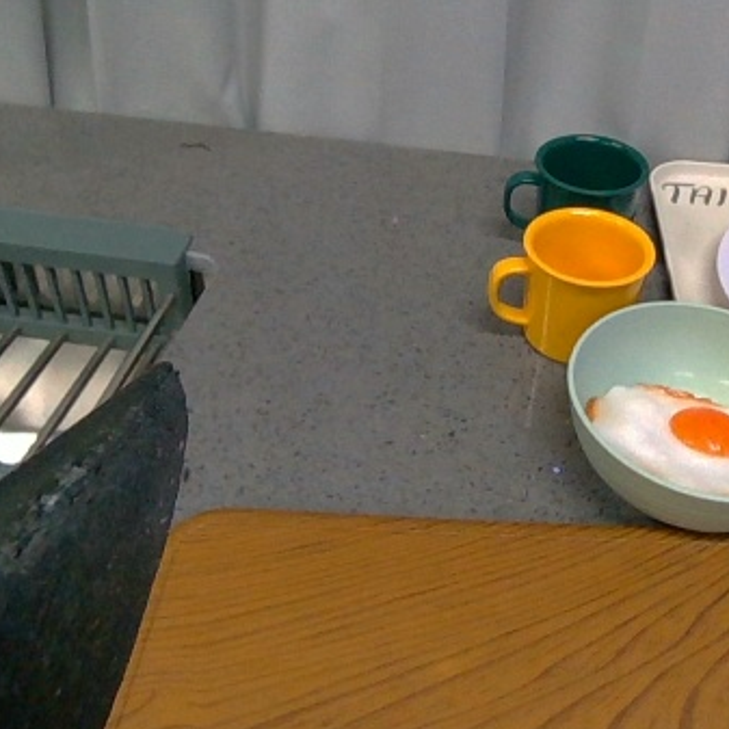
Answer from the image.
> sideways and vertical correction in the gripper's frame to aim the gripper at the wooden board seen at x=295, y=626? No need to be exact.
Left 8 cm / down 25 cm.
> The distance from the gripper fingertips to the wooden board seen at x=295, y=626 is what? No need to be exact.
About 30 cm.
